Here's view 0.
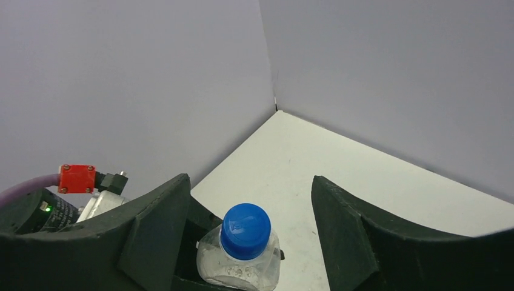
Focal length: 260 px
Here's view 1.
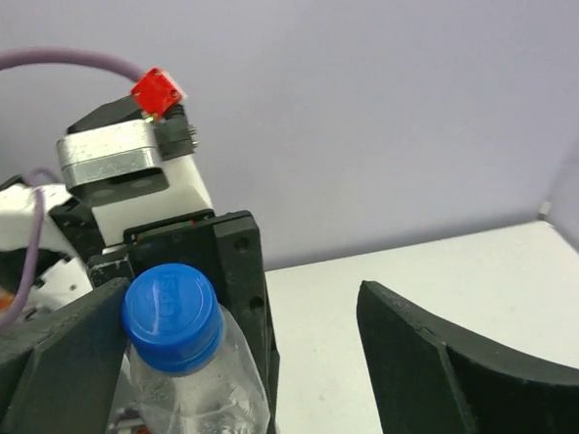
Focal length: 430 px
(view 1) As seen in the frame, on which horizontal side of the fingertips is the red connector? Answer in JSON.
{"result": "left"}
